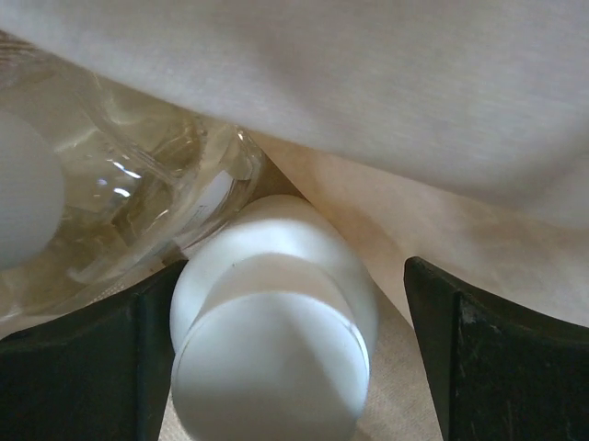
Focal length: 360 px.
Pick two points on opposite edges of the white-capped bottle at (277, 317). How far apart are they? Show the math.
Physical size ≈ 6.9 cm
Endpoints: (170, 317), (377, 317)
Size in the image = 377 - 170 = 207 px
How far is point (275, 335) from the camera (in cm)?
8.3
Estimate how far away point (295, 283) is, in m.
0.089
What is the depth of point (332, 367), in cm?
8.4
